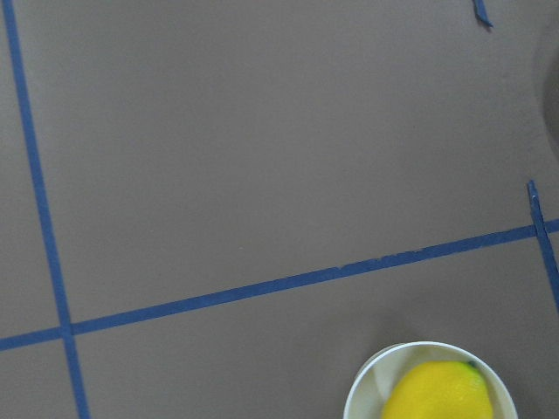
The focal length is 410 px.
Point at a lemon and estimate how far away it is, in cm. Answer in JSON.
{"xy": [439, 388], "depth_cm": 29.9}
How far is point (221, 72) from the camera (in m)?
0.351
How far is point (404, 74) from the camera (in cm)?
34.4
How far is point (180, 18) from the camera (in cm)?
35.6
